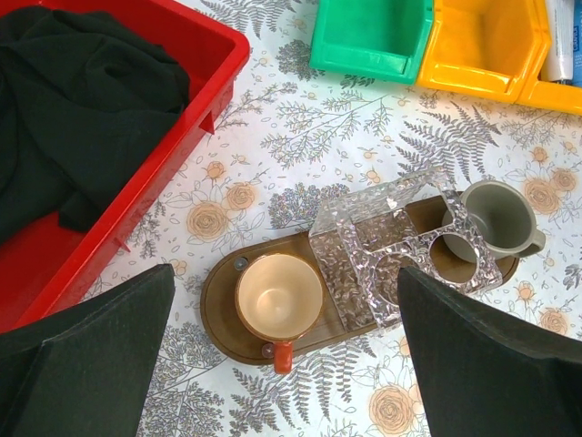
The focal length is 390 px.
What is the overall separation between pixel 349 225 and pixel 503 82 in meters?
0.299

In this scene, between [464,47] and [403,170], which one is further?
[464,47]

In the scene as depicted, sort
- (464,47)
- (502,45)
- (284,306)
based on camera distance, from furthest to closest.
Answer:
1. (464,47)
2. (502,45)
3. (284,306)

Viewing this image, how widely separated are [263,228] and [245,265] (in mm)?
56

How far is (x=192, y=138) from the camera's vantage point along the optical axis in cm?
37.7

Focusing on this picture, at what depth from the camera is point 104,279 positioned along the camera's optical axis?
34.6 cm

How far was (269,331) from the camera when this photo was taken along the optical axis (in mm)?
267

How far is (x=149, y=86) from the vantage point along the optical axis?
356mm

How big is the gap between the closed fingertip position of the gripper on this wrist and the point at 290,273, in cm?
13.8

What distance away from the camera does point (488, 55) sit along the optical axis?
0.491m

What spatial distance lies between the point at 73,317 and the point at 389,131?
40.6 centimetres

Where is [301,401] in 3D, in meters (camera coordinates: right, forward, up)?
(0.009, 0.326, -0.154)

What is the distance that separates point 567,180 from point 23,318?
542 mm

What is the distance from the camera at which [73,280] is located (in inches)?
10.64

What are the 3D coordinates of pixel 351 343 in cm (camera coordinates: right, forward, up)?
(5.4, 34.9, -11.2)

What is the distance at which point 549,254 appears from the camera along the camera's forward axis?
1.335ft

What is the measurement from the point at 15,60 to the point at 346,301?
34.8 centimetres

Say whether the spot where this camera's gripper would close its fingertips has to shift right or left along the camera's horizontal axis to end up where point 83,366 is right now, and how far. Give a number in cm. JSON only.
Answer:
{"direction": "left", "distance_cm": 4.4}

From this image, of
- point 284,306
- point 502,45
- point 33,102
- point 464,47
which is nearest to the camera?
point 284,306

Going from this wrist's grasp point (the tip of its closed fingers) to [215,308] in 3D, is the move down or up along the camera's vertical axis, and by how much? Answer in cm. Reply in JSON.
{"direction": "down", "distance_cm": 5.3}

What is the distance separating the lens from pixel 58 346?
2.98 inches

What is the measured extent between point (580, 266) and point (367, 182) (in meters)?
0.240

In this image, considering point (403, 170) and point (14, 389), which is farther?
point (403, 170)

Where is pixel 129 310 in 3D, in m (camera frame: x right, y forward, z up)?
(-0.045, 0.109, -0.026)

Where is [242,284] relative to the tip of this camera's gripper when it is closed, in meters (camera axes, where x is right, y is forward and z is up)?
(-0.033, 0.127, -0.026)

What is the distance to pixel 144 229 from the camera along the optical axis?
1.203 feet

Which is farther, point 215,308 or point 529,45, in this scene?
point 529,45
